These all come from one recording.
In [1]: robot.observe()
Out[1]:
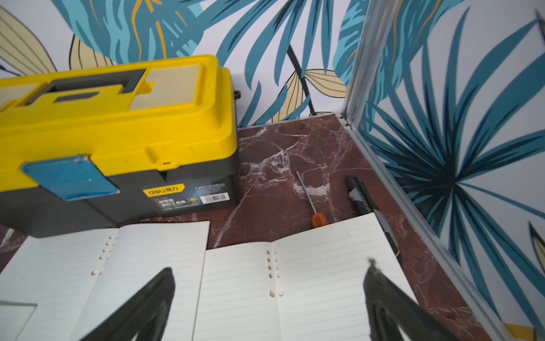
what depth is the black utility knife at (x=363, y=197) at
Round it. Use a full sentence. The black utility knife at (x=363, y=197) is at a depth of 0.31 m.
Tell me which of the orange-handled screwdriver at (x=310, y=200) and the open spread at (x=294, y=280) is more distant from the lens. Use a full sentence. Comparing how far the orange-handled screwdriver at (x=310, y=200) and the open spread at (x=294, y=280) are from the camera, the farther is the orange-handled screwdriver.
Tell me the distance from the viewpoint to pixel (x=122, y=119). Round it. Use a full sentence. The distance between the lens and pixel (x=122, y=119) is 0.19 m.
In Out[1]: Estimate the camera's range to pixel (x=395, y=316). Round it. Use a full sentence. The depth of pixel (x=395, y=316) is 0.07 m.
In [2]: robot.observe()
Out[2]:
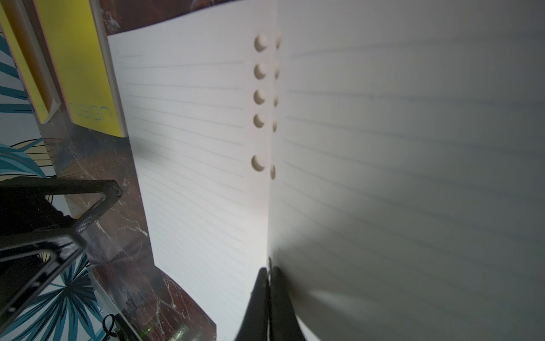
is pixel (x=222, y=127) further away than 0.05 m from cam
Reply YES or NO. YES
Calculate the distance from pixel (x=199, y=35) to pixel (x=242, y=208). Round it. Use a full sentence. The actual distance between pixel (x=199, y=35) and pixel (x=242, y=208) is close to 0.09 m.
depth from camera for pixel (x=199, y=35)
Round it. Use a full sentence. In camera coordinates, pixel (x=199, y=35) has a depth of 0.10 m.
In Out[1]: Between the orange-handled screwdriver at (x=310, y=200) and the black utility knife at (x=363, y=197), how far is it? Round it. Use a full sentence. The 3D distance between the black utility knife at (x=363, y=197) and the orange-handled screwdriver at (x=310, y=200) comes to 0.09 m.
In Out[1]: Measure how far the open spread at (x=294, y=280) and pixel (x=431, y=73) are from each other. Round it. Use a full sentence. A straight line from the open spread at (x=294, y=280) to pixel (x=431, y=73) would be 0.35 m long.
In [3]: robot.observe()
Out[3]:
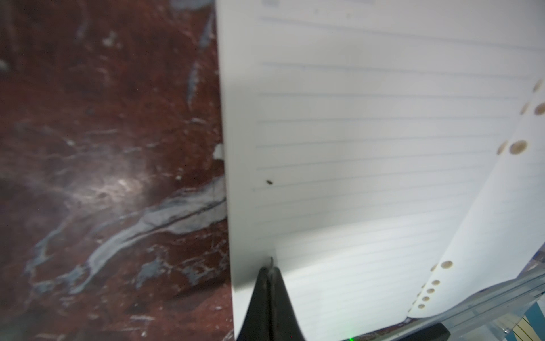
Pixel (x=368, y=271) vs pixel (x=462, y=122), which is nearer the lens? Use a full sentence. Of pixel (x=368, y=271) and pixel (x=462, y=122), the lower depth value goes to pixel (x=462, y=122).
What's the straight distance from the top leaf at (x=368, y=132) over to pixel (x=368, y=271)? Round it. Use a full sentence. The straight-line distance between the top leaf at (x=368, y=132) and pixel (x=368, y=271) is 0.09 m.
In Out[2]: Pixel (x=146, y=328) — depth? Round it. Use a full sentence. Pixel (x=146, y=328) lies at roughly 0.34 m from the camera.
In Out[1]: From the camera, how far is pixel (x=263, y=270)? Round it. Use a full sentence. Seen from the camera, pixel (x=263, y=270) lies at a depth of 0.26 m.
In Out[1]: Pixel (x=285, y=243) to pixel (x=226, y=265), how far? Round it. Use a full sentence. The straight-line distance between pixel (x=285, y=243) and pixel (x=226, y=265) is 0.09 m.
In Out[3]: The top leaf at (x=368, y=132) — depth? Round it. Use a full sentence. Looking through the camera, the top leaf at (x=368, y=132) is about 0.08 m away.
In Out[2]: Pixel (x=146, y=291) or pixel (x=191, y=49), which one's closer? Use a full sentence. In the comparison between pixel (x=191, y=49) and pixel (x=146, y=291), the closer to the camera is pixel (x=191, y=49).
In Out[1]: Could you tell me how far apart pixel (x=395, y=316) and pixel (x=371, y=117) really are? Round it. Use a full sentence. The straight-line distance between pixel (x=395, y=316) and pixel (x=371, y=117) is 0.46 m.
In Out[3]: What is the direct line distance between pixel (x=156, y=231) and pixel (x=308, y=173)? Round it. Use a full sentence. Measured point to point, pixel (x=156, y=231) and pixel (x=308, y=173) are 0.06 m apart.
